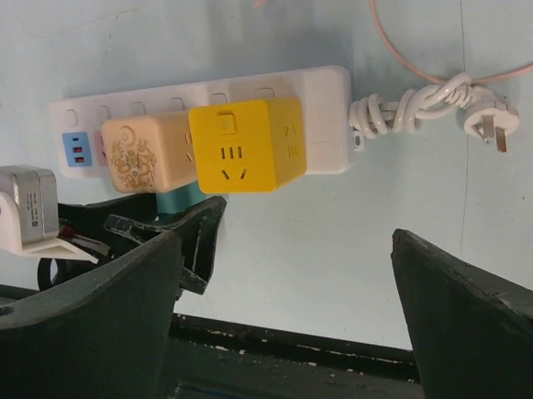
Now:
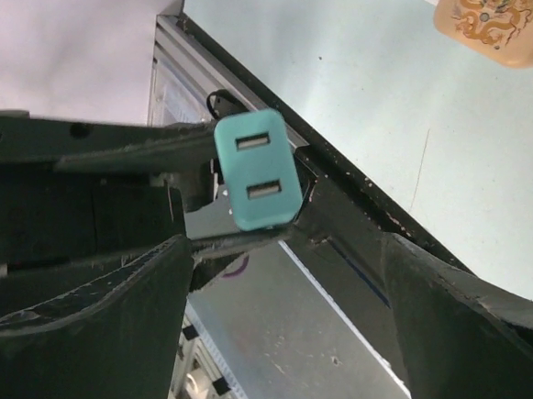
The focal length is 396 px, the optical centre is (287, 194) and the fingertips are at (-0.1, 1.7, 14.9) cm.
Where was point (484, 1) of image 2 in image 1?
[129, 166]
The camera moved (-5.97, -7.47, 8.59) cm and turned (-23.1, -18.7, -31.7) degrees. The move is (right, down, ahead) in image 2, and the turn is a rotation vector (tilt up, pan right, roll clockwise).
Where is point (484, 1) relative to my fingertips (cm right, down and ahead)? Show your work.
Same point in image 1: (129, 166)
Lens distortion: small
With the camera's turn undone = (129, 166) rotated by (23.1, 18.7, 31.7) degrees = (336, -48)
Parallax in x = 336 − 484 = -148 px
Pixels from centre = 336 − 287 = 49 px
Depth = (focal length × move right − pixels from centre × move ahead) ÷ parallax = (396 × (-5.97) − 49 × 8.59) ÷ (-148) = (-2364.12 − 420.91) ÷ (-148) = -2785.03 ÷ (-148) = 18.8 cm
Right of the camera ≈ 9.5 cm
Down from the camera ≈ -9.3 cm
Offset = (right, down, depth) − fingertips = (9.5, -9.3, 18.8) − (-0.1, 1.7, 14.9) = (9.6, -11.0, 3.9) cm
Between the fingers? no
